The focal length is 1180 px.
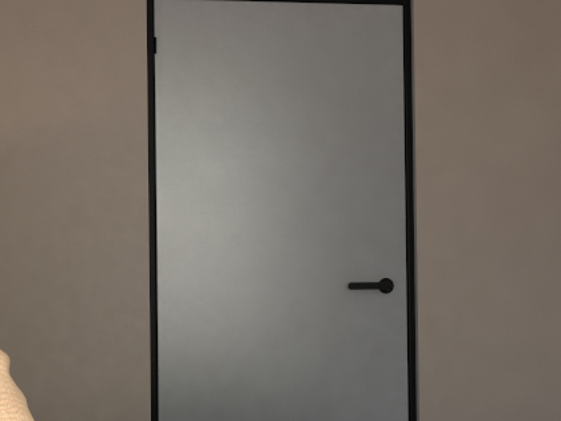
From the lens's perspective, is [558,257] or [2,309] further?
[558,257]

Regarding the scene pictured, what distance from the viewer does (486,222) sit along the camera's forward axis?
445 cm

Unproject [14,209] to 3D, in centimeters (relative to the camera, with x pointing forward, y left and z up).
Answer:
(421, 95, 0)

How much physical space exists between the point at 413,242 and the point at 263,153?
0.66 meters

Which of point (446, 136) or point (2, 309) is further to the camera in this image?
point (446, 136)

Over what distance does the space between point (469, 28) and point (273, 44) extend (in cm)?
75

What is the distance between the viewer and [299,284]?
173 inches

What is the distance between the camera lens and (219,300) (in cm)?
434

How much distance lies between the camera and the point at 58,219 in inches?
167

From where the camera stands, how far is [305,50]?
14.6ft

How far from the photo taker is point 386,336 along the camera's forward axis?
14.5 feet

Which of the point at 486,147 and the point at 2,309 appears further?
the point at 486,147

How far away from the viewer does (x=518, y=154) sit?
449 centimetres

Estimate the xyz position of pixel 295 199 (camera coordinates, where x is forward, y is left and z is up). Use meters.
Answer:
(4.41, -0.06, 0.04)

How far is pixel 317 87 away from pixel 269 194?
444mm

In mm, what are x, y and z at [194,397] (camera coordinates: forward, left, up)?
(4304, 318, -690)

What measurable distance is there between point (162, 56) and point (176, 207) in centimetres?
56

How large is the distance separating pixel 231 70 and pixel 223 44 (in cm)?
10

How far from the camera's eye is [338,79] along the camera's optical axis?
4464 millimetres

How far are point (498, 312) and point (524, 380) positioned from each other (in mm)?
278

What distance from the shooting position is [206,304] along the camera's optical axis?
4333mm
